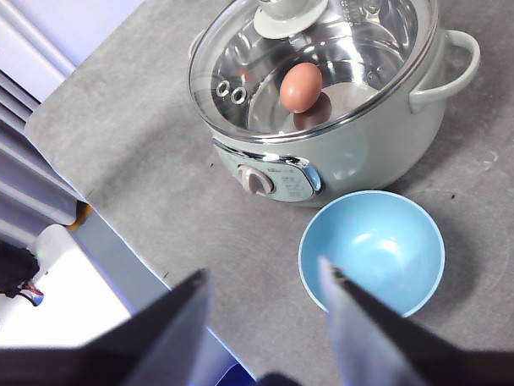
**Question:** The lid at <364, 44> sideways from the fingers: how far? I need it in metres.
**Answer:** 0.106 metres to the right

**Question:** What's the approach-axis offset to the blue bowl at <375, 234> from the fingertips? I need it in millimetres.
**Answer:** 215 millimetres

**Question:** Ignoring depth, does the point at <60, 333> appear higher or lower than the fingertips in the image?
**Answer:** lower

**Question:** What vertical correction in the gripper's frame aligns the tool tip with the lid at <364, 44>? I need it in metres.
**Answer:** 0.082 metres up

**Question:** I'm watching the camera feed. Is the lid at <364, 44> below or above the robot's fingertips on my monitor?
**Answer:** above

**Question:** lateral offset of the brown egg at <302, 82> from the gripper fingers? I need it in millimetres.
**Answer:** 36 millimetres to the right

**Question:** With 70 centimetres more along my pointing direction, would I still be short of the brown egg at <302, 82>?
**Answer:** no

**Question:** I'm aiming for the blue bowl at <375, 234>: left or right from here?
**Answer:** right

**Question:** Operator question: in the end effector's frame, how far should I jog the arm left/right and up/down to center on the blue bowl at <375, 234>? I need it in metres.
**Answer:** 0.103 metres to the right, 0.090 metres down

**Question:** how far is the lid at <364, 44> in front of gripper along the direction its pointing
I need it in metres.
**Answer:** 0.340 metres

